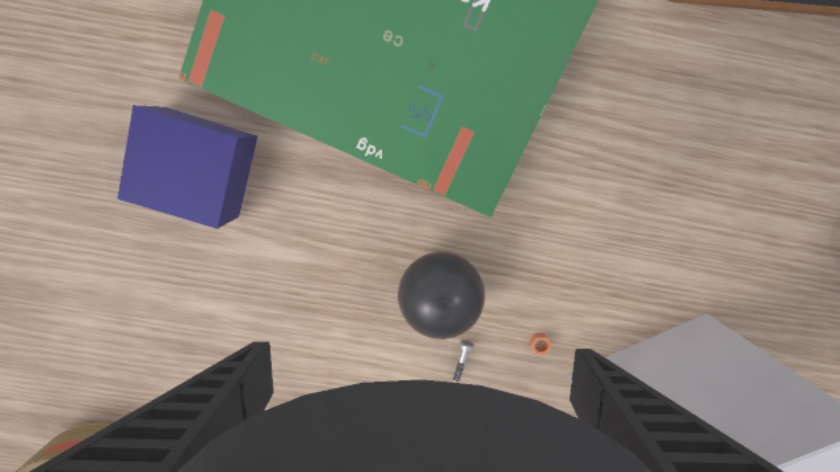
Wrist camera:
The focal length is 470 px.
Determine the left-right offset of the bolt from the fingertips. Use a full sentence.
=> Lining my fingers up with the bolt takes a sideways move of 2.0 cm to the right.
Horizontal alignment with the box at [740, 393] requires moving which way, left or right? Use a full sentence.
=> Compared with the jaws, the box at [740, 393] is off to the right.
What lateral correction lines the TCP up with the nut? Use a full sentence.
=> The left/right gap between the gripper fingers and the nut measures 6.2 cm to the right.
